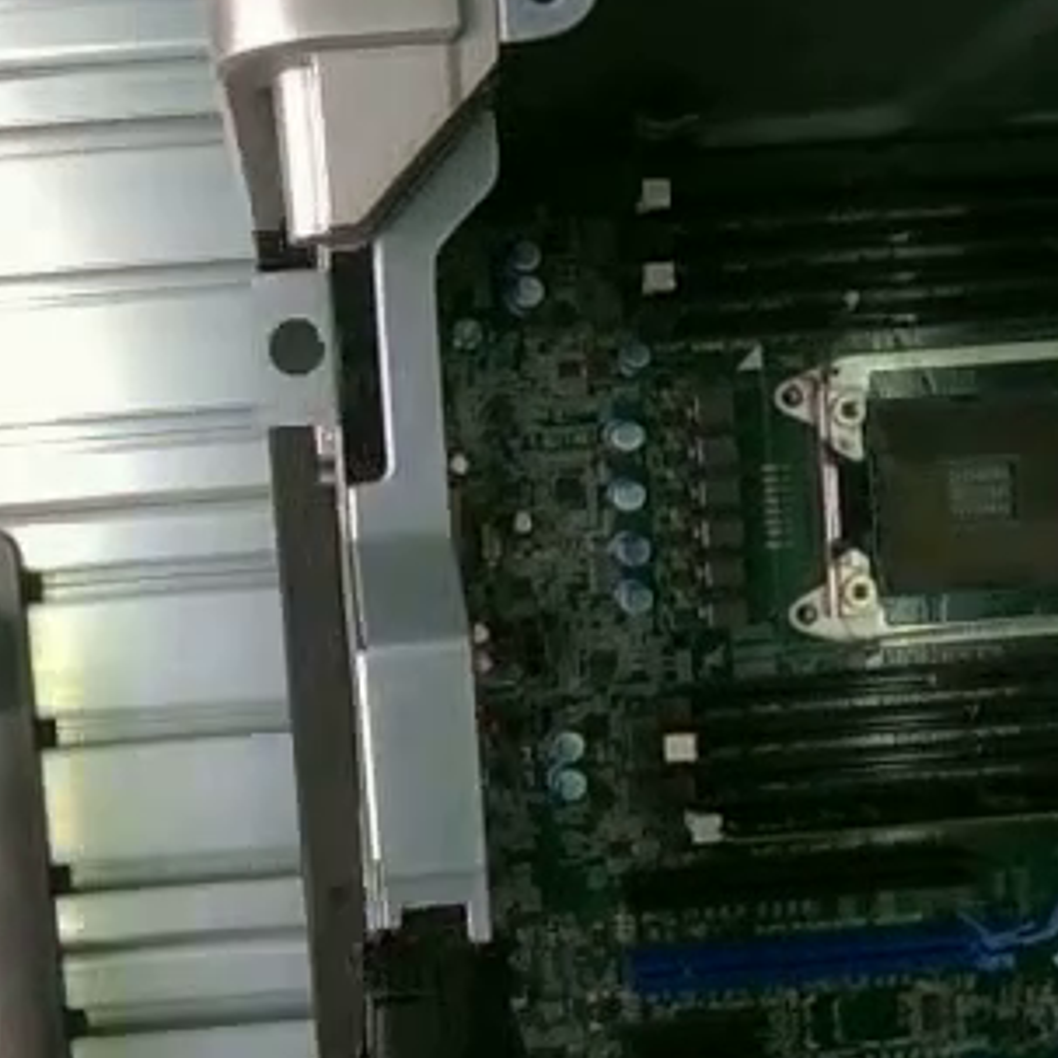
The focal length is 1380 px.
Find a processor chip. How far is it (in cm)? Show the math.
Pixel: (979, 480)
Edge pixels: (973, 396), (990, 591)
Apparent size = sqrt((990 - 973)**2 + (591 - 396)**2) = 196 px
Actual size ~ 5.0 cm
Distance from the camera = focal length * actual size / apparent size = 1380 * 5.0 / 196 = 35.2 cm
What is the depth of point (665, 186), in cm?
33.1
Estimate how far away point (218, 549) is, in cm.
36.9
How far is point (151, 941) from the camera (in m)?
0.37
